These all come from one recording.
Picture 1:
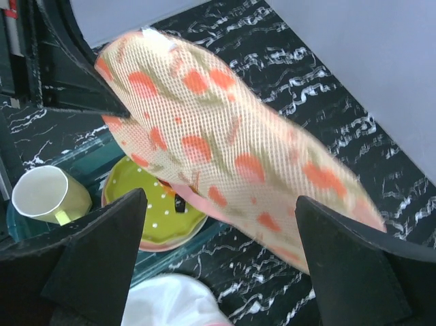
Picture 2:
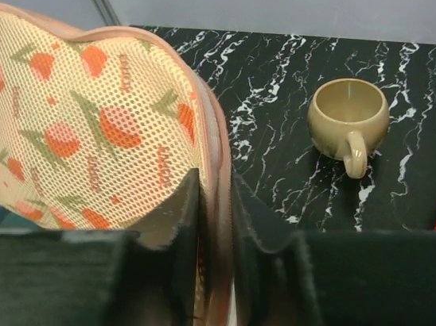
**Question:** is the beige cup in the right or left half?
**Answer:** right

